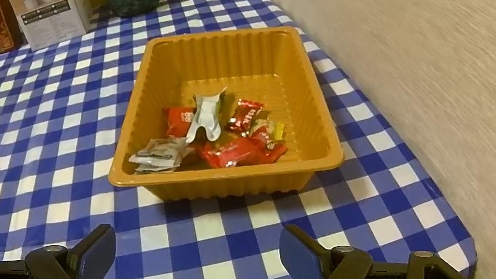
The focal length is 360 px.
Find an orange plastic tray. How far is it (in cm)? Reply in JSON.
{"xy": [264, 66], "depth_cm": 50.7}
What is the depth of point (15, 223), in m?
0.38
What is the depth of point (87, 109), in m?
0.52
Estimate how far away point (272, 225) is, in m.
0.34
